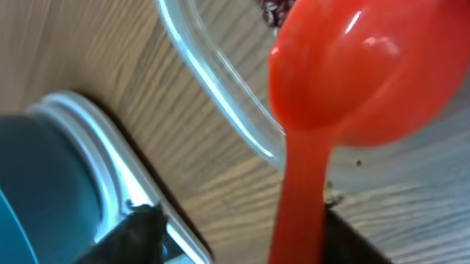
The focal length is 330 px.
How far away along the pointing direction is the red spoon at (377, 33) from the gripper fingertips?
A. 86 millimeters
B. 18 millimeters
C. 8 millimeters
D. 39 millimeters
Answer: B
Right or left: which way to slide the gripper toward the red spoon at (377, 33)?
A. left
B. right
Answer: B
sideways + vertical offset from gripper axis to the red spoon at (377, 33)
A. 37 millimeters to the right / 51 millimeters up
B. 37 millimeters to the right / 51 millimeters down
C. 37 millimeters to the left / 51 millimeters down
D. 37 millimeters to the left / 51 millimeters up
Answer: A
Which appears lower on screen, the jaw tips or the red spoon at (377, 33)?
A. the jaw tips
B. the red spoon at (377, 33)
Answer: A
